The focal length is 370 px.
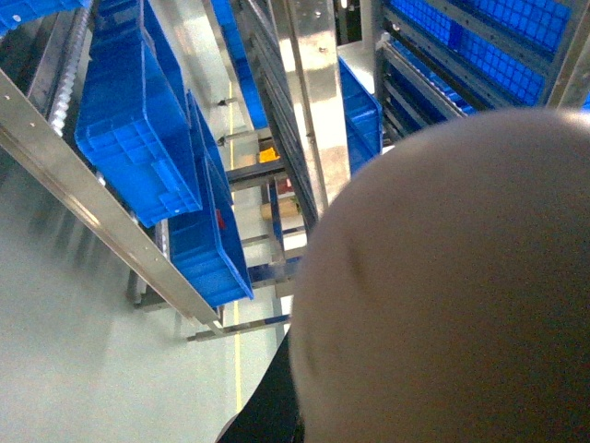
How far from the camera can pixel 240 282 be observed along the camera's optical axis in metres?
1.28

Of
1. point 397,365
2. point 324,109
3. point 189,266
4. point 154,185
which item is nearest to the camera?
point 397,365

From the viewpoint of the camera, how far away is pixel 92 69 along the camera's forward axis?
3.213 ft

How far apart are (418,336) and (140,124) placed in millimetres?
859

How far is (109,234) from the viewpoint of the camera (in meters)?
0.93

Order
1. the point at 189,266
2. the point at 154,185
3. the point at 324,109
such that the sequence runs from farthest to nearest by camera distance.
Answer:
the point at 189,266 > the point at 154,185 > the point at 324,109

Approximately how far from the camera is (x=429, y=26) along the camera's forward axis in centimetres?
126.1

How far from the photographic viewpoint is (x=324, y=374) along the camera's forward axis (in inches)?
2.82

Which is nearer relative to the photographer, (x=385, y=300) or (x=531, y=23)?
(x=385, y=300)

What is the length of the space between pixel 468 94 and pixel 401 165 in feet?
4.16

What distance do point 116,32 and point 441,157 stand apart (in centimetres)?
133.3

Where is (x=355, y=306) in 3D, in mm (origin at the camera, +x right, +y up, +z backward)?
(9, -14, -67)

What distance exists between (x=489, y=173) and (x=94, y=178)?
89.0 centimetres

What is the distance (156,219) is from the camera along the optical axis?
1.01 m

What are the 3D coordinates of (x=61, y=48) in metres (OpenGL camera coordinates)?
(-0.604, 0.453, -0.921)

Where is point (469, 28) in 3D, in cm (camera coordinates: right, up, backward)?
(44.9, 54.9, -100.3)

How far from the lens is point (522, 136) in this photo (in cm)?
6.5

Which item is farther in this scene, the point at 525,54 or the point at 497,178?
the point at 525,54

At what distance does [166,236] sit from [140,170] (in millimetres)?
349

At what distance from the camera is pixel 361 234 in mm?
71

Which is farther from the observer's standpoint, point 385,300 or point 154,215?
point 154,215

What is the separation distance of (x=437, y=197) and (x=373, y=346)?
2.8cm

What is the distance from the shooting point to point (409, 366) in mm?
61
